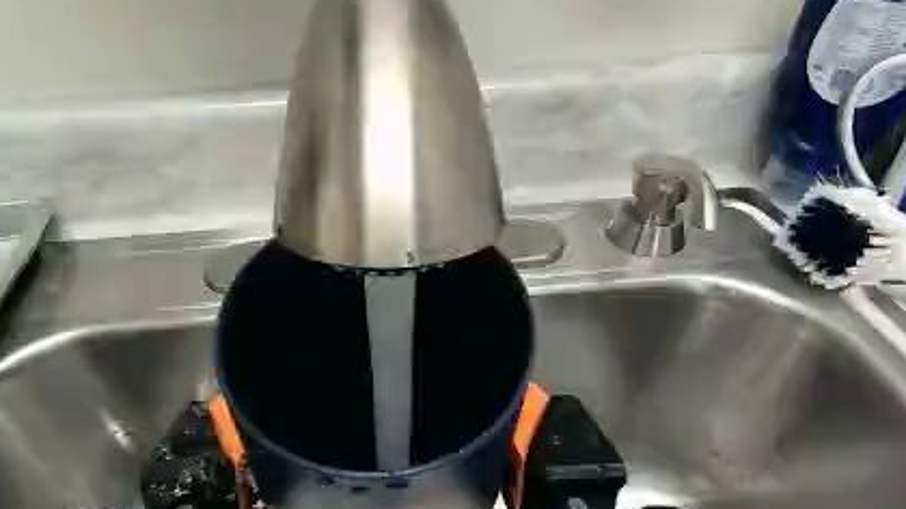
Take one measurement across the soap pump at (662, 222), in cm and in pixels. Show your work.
Real size ~ 7.2 cm
Endpoints: (647, 257), (690, 160)
Size in pixels = sqrt((690 - 647)**2 + (257 - 160)**2) = 106 px
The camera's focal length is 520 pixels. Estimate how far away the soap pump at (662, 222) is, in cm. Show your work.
Depth = focal length * real size / size in pixels = 520 * 7.2 / 106 = 35.3 cm
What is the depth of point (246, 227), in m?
0.427
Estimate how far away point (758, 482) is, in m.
0.380
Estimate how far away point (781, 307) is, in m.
0.335
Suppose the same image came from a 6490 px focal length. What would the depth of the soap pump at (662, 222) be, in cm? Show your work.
Depth = focal length * real size / size in pixels = 6490 * 7.2 / 106 = 440.8 cm
